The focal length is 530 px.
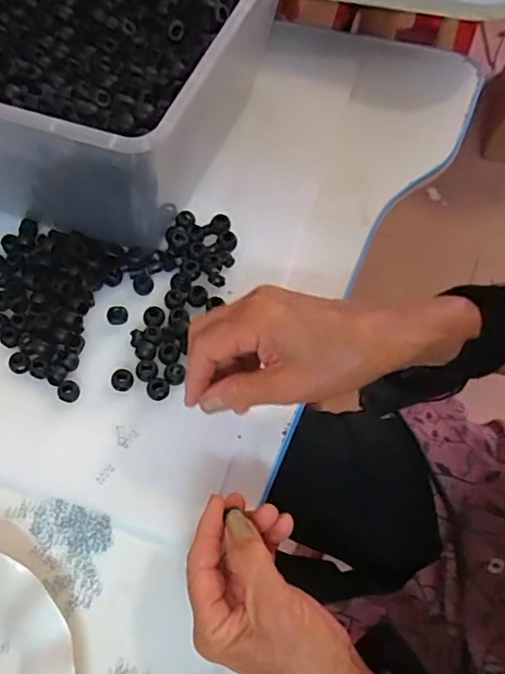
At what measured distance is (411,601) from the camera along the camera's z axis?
463mm

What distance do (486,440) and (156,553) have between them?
12.51 inches

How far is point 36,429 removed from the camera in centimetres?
38.3

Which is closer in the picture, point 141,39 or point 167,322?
point 167,322

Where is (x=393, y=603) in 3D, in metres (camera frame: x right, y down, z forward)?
(0.119, 0.237, 0.467)

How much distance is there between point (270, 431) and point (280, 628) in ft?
0.55

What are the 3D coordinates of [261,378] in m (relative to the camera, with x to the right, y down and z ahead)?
(0.002, 0.029, 0.329)

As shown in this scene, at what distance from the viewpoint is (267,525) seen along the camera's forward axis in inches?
12.78

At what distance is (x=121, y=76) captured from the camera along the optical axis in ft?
1.64

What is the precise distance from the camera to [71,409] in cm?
39.3

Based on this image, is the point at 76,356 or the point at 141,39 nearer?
the point at 76,356

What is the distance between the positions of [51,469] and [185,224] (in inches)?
9.65

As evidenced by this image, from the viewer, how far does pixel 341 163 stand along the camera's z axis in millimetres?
567

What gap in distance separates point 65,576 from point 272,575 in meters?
0.15

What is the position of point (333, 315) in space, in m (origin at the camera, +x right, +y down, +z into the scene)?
(0.041, -0.007, 0.324)

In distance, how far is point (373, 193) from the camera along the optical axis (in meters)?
0.56

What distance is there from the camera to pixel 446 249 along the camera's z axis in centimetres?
152.4

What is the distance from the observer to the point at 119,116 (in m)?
0.42

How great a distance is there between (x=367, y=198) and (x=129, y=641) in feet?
1.44

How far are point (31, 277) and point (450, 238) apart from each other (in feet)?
4.16
